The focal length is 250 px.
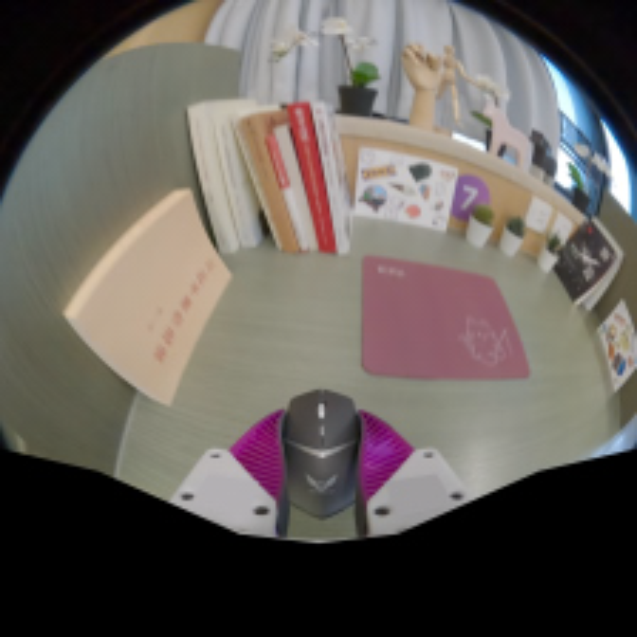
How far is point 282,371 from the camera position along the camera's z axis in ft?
0.875

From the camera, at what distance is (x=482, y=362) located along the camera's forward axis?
0.272 meters

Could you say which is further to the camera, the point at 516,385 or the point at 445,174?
the point at 445,174

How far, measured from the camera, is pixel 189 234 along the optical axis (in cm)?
27.2

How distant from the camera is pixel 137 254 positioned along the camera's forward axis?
0.637ft

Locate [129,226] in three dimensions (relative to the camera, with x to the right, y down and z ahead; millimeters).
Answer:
(-207, -100, 196)

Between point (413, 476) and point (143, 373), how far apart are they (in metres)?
0.251

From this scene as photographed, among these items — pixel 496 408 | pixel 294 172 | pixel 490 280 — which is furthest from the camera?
pixel 490 280

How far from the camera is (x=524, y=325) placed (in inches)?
12.36

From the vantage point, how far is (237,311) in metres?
0.321

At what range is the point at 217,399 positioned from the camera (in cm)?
24.1

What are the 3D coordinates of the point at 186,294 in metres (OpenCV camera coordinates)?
(-0.162, -0.029, 0.273)

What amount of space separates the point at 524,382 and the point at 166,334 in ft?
1.528

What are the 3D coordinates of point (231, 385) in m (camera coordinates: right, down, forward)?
(-0.095, 0.073, 0.253)

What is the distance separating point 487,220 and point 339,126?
36.7 cm

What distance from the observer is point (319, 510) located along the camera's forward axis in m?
0.105

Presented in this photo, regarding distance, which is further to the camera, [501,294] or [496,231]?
[496,231]

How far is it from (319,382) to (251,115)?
1.136 ft

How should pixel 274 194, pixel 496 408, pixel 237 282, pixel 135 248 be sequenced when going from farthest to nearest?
pixel 237 282 > pixel 274 194 > pixel 496 408 > pixel 135 248

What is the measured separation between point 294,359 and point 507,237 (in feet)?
1.789

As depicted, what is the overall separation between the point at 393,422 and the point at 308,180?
0.322 metres

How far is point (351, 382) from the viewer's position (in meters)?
0.260

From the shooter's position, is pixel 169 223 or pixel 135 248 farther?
pixel 169 223
